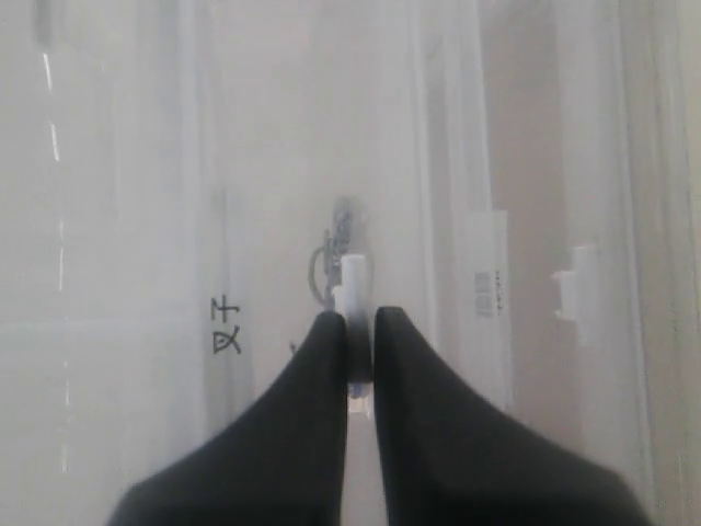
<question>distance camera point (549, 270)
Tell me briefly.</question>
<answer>7.2 inches or so.</answer>
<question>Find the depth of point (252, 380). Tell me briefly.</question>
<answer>Looks like 6.5 inches.</answer>
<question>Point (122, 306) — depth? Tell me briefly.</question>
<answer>6.3 inches or so.</answer>
